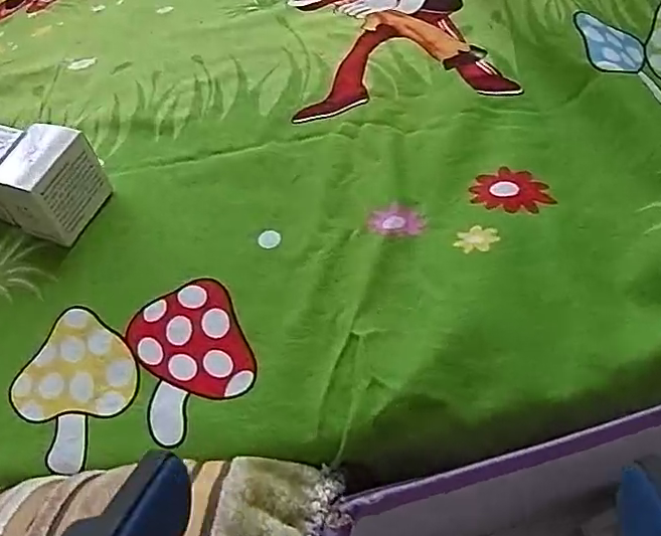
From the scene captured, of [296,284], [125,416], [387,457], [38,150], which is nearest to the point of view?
[387,457]

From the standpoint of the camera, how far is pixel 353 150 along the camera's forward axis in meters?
0.29

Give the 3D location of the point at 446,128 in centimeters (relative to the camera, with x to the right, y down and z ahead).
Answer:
(5.5, -6.8, 29.0)

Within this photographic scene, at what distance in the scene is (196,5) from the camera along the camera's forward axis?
418 millimetres

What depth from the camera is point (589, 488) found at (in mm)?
228

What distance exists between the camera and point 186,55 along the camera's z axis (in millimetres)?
374

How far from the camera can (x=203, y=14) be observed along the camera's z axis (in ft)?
1.33

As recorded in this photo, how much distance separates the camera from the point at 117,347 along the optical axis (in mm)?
248

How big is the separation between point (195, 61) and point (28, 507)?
284 millimetres

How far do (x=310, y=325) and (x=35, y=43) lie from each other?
37.5 cm

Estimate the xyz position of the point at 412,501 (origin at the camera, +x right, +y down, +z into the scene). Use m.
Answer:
(0.025, 0.074, 0.186)

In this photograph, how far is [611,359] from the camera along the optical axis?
204 millimetres

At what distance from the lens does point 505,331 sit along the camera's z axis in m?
0.22

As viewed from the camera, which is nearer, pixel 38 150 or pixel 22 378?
pixel 22 378

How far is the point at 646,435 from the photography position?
194 mm

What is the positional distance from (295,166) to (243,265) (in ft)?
0.19

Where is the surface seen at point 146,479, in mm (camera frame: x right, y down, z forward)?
(-34, 37, 103)

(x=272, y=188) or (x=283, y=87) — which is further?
(x=283, y=87)

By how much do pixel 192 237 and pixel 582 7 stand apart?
233mm

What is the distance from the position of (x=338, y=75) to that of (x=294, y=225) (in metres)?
0.11

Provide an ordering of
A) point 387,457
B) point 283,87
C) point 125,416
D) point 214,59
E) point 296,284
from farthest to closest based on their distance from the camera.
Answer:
point 214,59, point 283,87, point 296,284, point 125,416, point 387,457

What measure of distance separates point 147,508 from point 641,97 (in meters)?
0.26

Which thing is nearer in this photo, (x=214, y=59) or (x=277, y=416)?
(x=277, y=416)
